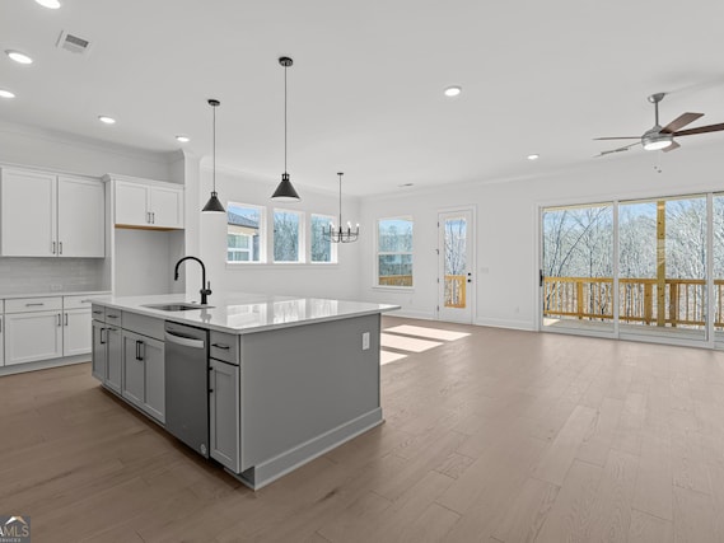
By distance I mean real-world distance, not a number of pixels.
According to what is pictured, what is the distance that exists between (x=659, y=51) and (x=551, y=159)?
3032 millimetres

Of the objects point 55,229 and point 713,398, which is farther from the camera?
point 55,229

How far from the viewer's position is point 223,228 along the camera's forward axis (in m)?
6.30

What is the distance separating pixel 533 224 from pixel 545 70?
3.99 m

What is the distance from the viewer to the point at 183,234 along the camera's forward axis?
5355 mm

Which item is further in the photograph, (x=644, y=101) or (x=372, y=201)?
(x=372, y=201)

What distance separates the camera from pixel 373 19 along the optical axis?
98.6 inches

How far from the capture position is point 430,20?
2511 millimetres

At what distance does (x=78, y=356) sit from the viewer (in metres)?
4.46

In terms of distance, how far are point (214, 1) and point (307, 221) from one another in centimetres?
553

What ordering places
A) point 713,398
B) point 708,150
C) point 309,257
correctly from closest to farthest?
point 713,398 < point 708,150 < point 309,257

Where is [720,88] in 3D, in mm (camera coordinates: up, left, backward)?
(1674, -3276, -3505)

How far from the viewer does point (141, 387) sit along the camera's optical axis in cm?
280

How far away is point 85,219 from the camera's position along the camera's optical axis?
15.2ft

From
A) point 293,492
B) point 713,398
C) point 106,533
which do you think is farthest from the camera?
point 713,398

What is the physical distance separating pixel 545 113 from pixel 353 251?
549 cm

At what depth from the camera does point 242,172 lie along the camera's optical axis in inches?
254

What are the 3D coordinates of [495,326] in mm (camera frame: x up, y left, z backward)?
(-1031, -2514, -7166)

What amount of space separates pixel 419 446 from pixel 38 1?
12.1ft

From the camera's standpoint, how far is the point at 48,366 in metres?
4.28

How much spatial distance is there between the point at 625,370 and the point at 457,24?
3.99 m

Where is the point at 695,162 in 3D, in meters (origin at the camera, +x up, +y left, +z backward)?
(1.53, -4.65, -5.35)

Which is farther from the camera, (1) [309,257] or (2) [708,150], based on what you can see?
(1) [309,257]
